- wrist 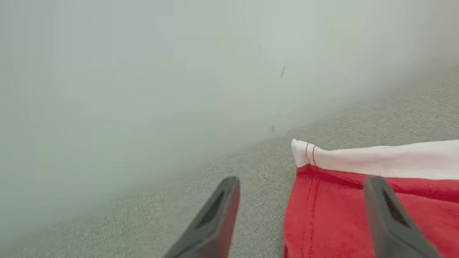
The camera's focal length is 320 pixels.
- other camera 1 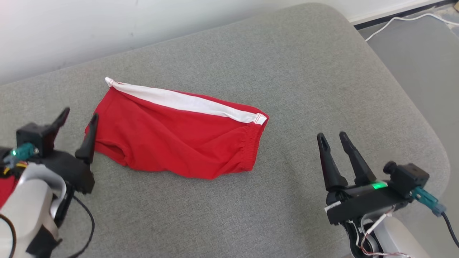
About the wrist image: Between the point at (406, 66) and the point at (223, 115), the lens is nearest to the point at (223, 115).
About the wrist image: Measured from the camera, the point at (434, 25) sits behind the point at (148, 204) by 26.1 cm.
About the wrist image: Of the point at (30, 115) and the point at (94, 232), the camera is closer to the point at (94, 232).
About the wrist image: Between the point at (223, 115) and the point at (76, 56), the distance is 16.5 cm.
